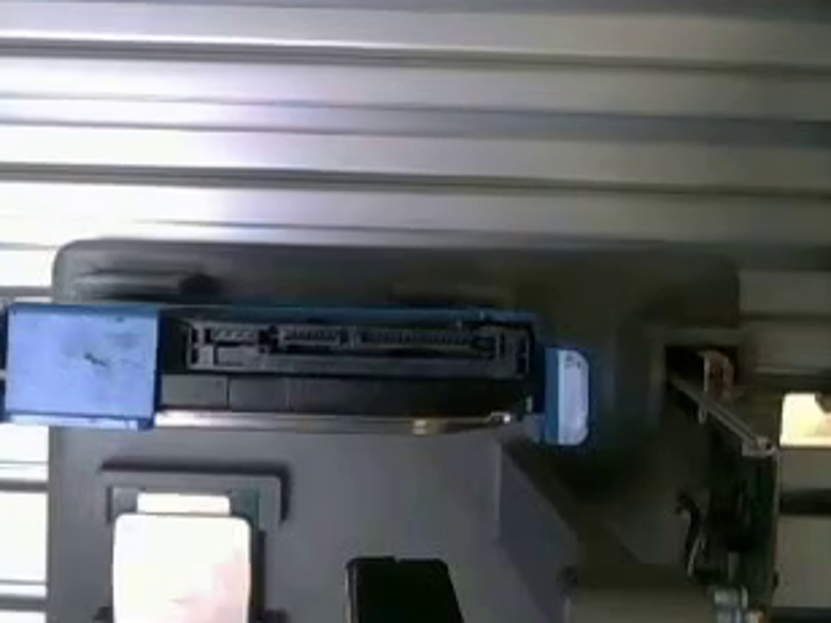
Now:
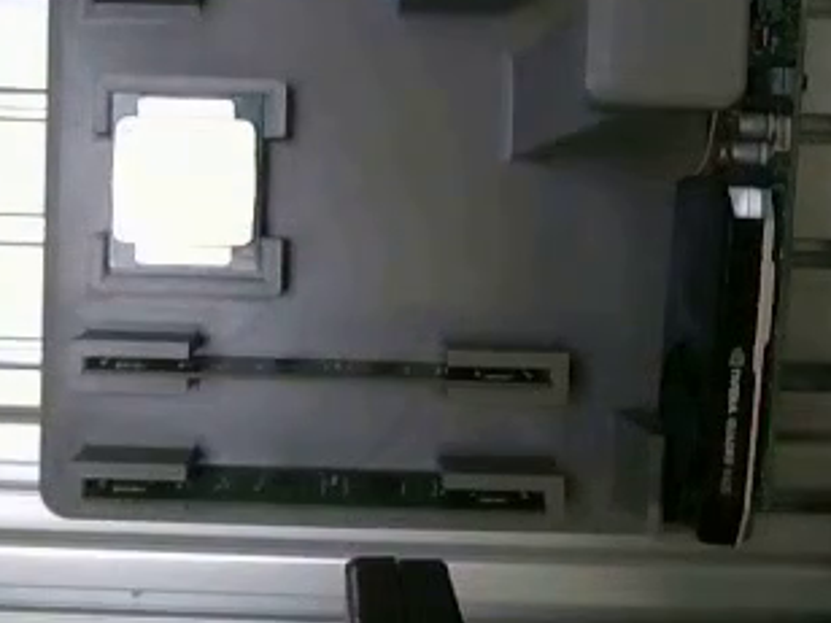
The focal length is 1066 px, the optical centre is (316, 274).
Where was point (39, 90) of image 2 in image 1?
[39, 462]
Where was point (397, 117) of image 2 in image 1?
[388, 501]
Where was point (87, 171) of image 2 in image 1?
[87, 549]
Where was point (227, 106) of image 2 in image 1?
[223, 502]
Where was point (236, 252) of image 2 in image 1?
out of view
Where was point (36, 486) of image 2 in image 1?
out of view
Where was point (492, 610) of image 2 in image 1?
out of view
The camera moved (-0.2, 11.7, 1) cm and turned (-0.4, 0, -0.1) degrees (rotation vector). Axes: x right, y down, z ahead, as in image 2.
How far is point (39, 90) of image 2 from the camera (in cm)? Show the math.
Same point in image 1: (39, 462)
Lens distortion: small
With the camera's turn undone = (39, 462) rotated by (0.4, 0, 0.1) degrees = (39, 454)
Shift in y = 454 - 90 = 364 px
Pixels from centre = 454 - 274 = 180 px
Depth = (focal length × move down - pixels from centre × move ahead) / shift = (1066 × 11.7 - 180 × 1) / 364 = (12472.2 - 180) / 364 = 12292.2 / 364 = 33.8 cm
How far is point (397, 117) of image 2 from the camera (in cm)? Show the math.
Same point in image 1: (388, 501)
Lens distortion: small
With the camera's turn undone = (388, 501) rotated by (0.4, 0, 0.1) degrees = (388, 493)
Shift in y = 493 - 117 = 376 px
Pixels from centre = 493 - 274 = 219 px
Depth = (focal length × move down - pixels from centre × move ahead) / shift = (1066 × 11.7 - 219 × 1) / 376 = (12472.2 - 219) / 376 = 12253.2 / 376 = 32.6 cm
